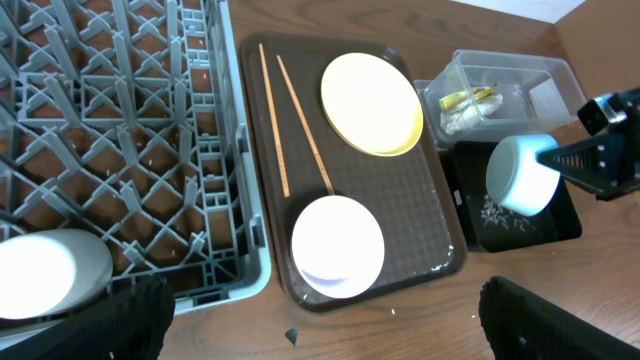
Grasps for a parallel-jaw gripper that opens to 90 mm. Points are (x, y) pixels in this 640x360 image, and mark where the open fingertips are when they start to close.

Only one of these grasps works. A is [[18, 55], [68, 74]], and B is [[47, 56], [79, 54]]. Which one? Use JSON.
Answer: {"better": "B", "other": "misses"}

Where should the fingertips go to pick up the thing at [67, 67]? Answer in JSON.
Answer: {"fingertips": [[44, 57], [83, 54]]}

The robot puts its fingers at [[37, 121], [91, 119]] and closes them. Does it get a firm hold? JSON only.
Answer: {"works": false, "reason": "misses"}

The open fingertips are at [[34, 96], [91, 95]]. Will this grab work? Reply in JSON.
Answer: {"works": true}

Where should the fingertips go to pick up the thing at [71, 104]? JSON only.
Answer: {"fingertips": [[44, 107], [83, 94]]}

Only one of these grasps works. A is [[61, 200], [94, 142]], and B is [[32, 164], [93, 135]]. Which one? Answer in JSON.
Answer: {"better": "B", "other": "misses"}

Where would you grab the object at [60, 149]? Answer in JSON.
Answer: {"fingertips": [[44, 169], [81, 128]]}

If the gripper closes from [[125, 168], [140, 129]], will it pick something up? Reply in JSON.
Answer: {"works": true}

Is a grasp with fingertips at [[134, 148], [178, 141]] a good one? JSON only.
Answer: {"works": false, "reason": "too_narrow"}

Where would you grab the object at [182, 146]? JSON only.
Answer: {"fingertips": [[107, 151], [201, 139]]}

